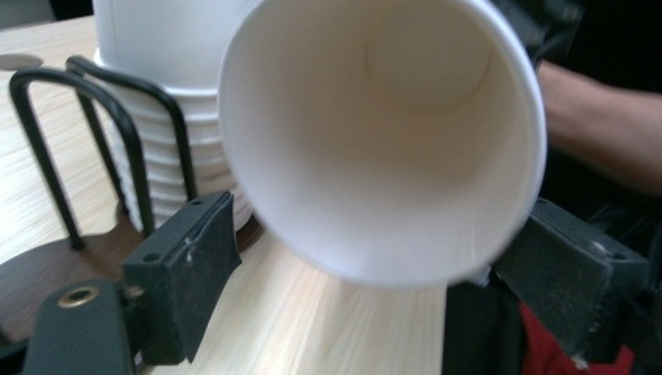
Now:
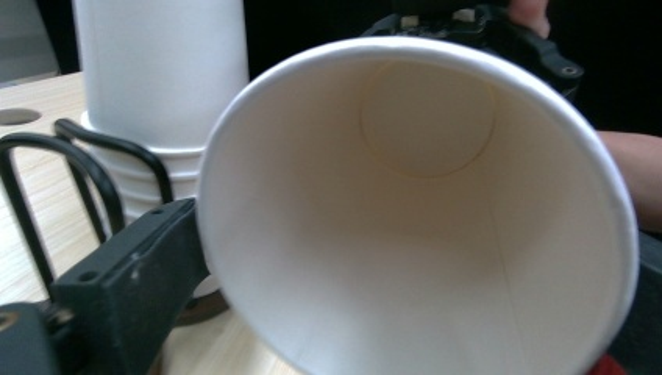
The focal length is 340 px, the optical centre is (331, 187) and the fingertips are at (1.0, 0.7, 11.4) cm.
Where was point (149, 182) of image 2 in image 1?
[164, 124]
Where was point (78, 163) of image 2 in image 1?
[95, 98]
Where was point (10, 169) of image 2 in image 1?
[28, 108]
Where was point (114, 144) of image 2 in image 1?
[129, 83]
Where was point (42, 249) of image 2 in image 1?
[62, 191]
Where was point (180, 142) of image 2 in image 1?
[195, 83]
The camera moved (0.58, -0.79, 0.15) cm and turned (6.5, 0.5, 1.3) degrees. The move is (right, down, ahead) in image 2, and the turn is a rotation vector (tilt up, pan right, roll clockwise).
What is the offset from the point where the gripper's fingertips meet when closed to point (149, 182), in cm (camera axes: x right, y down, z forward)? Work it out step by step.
In image 1: (164, 124)
Lens distortion: small
With the camera's turn undone = (164, 124) rotated by (-6.5, -0.5, -1.3) degrees = (162, 167)
Shift in y = 167 − 182 = -15 px
Pixels from centre = 167 − 187 = -20 px
Depth = (focal length × move down − pixels from centre × move ahead) / shift = (340 × (-0.79) − (-20) × 0.15) / (-15) = (-268.6 − (-3)) / (-15) = -265.6 / (-15) = 17.7 cm
Right of the camera = (x − centre x) × depth / focal length = (149 − 331) × 17.7 / 340 = -9.5 cm
Down from the camera = (y − centre y) × depth / focal length = (182 − 187) × 17.7 / 340 = -0.3 cm
From the fingertips = (right, down, depth) − fingertips = (-9.5, -0.3, 17.7) − (1.0, 0.7, 11.4) = (-10.5, -1.0, 6.3) cm
Would closing now pinch that exact spot? no
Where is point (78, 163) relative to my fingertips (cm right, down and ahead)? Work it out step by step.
In image 1: (95, 98)
Lens distortion: small
With the camera's turn undone = (95, 98) rotated by (-6.5, -0.5, -1.3) degrees = (94, 143)
Shift in y = 143 − 163 = -20 px
Pixels from centre = 143 − 187 = -44 px
Depth = (focal length × move down − pixels from centre × move ahead) / shift = (340 × (-0.79) − (-44) × 0.15) / (-20) = (-268.6 − (-6.6)) / (-20) = -262 / (-20) = 13.1 cm
Right of the camera = (x − centre x) × depth / focal length = (78 − 331) × 13.1 / 340 = -9.7 cm
Down from the camera = (y − centre y) × depth / focal length = (163 − 187) × 13.1 / 340 = -0.9 cm
From the fingertips = (right, down, depth) − fingertips = (-9.7, -0.9, 13.1) − (1.0, 0.7, 11.4) = (-10.7, -1.6, 1.7) cm
Would closing now pinch that exact spot? no
